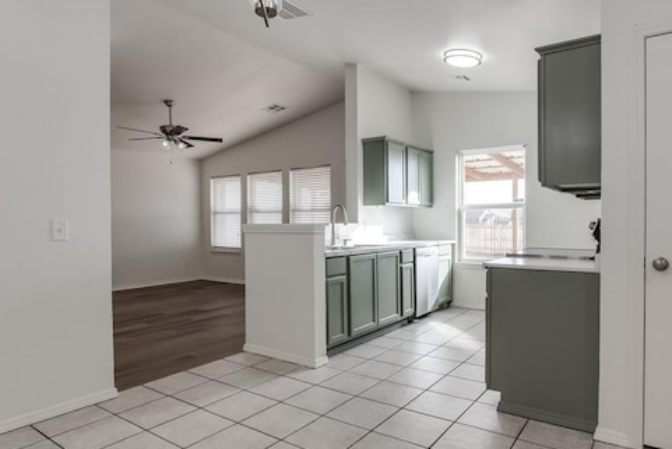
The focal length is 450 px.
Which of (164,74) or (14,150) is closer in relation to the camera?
(14,150)

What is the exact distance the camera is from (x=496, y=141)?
537 cm

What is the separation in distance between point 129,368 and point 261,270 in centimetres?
126

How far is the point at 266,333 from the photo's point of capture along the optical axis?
3879 mm

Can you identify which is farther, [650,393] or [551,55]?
[551,55]

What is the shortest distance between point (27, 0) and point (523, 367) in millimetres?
3543

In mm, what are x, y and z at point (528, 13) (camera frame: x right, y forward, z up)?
(1400, 3182, 1524)

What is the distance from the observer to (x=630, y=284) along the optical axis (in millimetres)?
2158

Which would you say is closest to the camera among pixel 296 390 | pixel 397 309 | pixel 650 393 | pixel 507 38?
pixel 650 393

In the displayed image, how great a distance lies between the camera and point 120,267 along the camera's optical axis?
791 centimetres

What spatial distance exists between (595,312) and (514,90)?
3.60 meters

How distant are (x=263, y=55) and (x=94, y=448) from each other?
421cm

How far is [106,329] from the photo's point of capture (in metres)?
3.05

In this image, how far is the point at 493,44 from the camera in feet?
12.6

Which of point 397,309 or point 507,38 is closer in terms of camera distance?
point 507,38

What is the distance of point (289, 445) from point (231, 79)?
4653 millimetres

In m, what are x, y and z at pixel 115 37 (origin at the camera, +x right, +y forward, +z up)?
(-2.07, 4.48, 1.77)

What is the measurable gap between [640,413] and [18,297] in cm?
342

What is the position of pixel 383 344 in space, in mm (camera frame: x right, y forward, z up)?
(454, 4138, -1129)

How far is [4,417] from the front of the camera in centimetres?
260

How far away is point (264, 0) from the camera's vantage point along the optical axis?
236 centimetres

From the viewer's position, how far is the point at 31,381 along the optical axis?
2.71 meters

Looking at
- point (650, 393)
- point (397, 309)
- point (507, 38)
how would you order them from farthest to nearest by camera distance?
point (397, 309)
point (507, 38)
point (650, 393)
